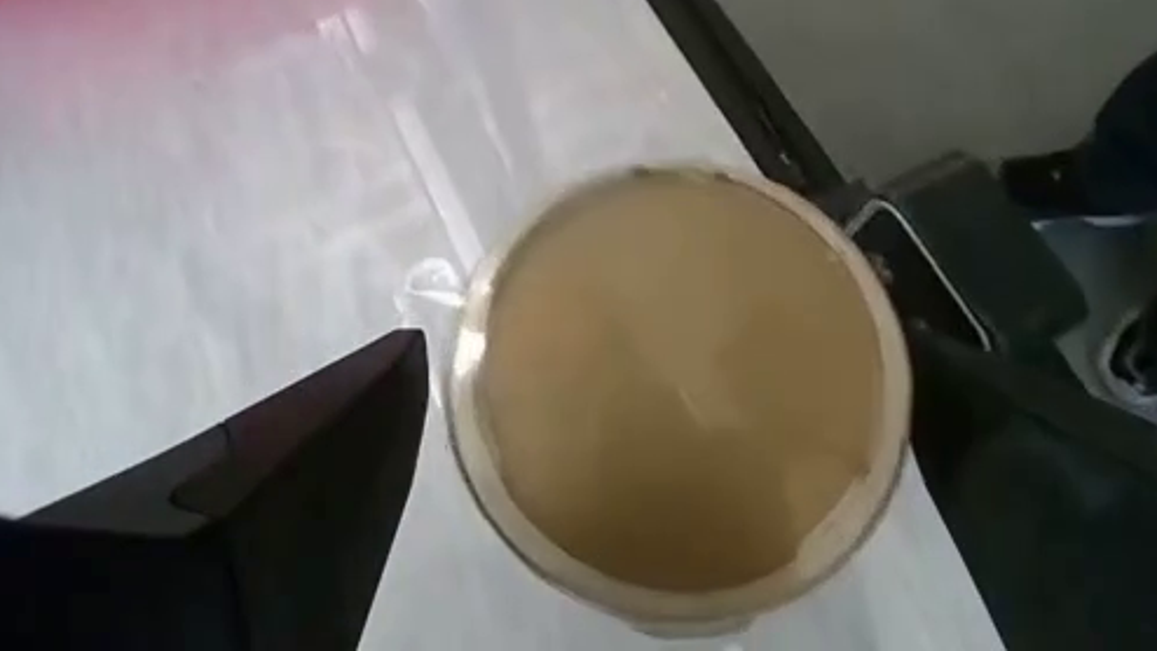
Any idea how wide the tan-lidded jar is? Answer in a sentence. Side to side, the width of the tan-lidded jar is about 2.3 inches.
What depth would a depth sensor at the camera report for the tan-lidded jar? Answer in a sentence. Along the camera's viewing axis, the tan-lidded jar is 3.9 inches out.
